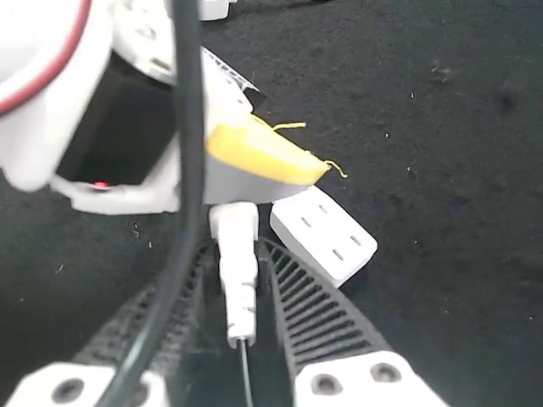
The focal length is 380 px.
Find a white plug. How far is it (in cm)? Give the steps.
Pixel: (232, 220)
Endpoints: (232, 204), (245, 339)
Size in pixels = √((245 - 232)² + (339 - 204)²) = 136 px
Physical size ≈ 4.0 cm
Depth = focal length · physical size / size in pixels = 380 · 4.0 / 136 = 11.2 cm
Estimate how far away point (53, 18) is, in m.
0.072
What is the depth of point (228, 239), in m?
0.117
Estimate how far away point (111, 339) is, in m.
0.083
